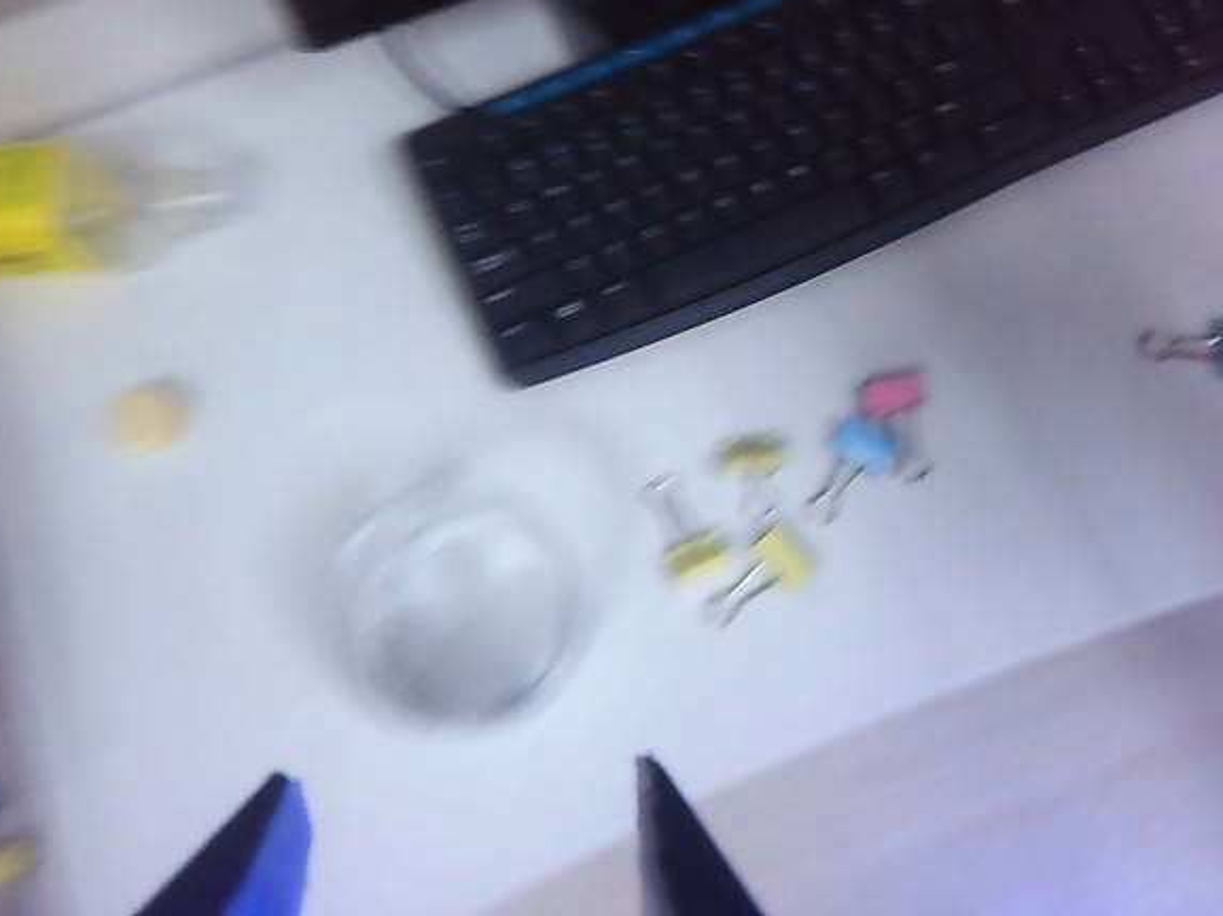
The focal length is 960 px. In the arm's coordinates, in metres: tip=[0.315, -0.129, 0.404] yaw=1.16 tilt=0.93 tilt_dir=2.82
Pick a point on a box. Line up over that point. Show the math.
Box: at (458, 607)
Where the gripper would land: (622, 827)
Gap right in the image ≈ -0.074 m
Gap up in the image ≈ 0.089 m
Image right, in the arm's axes = (cos(yaw), sin(yaw)) = (cos(1.16), sin(1.16)) = (0.399, 0.917)
Image up, in the arm's axes = (-sin(yaw), cos(yaw)) = (-0.917, 0.399)
Move = gap right · image right + gap up · image up = -0.074 · (0.399, 0.917) + 0.089 · (-0.917, 0.399) = (-0.111, -0.032) m
Goal = tip + move = (0.315, -0.129) + (-0.111, -0.032) = (0.204, -0.161) m
Distance to move = √((-0.111)² + (-0.032)²) = 0.116 m
Lined up to begin with (within 0.02 m)? 0.116 ≥ 0.02, so no
